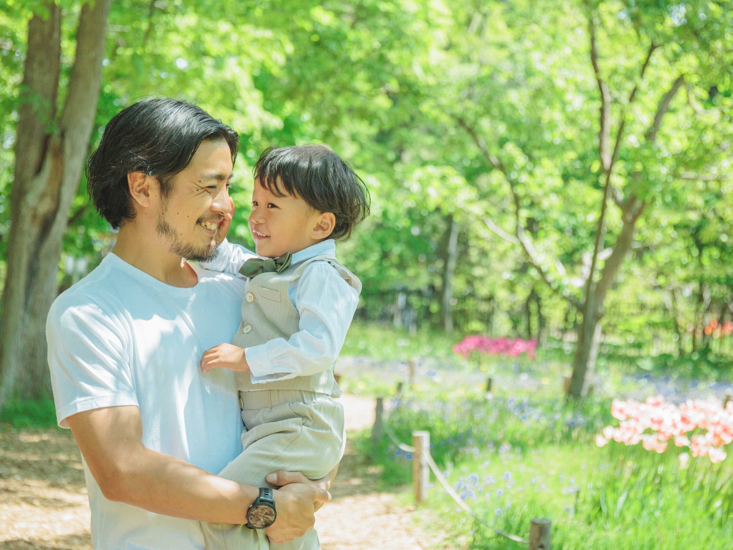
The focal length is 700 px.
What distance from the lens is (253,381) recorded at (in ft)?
5.87

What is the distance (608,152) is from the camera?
8.52 metres

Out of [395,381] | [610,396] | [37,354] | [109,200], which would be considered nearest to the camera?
[109,200]

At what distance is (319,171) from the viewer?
2121mm

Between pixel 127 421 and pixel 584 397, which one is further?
pixel 584 397

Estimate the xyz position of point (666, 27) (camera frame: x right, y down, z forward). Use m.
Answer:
(2.87, -2.37, 6.63)

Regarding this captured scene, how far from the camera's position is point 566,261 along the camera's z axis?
17.4 m

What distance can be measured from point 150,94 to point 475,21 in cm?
1383

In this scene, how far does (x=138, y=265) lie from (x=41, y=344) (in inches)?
258

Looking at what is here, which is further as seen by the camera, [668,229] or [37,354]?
[668,229]

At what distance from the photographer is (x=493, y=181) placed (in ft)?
34.3

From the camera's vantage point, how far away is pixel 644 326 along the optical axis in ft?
53.4

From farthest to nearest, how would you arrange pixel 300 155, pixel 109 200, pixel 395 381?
1. pixel 395 381
2. pixel 300 155
3. pixel 109 200

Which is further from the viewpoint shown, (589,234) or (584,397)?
(589,234)

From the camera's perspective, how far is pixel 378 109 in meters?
10.3

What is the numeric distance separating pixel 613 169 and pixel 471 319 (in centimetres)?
1181

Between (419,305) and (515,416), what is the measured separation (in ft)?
47.4

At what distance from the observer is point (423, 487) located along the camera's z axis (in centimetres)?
571

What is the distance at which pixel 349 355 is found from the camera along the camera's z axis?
1446cm

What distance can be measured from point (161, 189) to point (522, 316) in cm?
1822

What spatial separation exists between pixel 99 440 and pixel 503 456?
15.5 ft

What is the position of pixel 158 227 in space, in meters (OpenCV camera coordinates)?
(-0.52, -0.12, 1.77)

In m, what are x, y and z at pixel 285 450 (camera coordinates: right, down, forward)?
(-0.21, 0.45, 1.79)
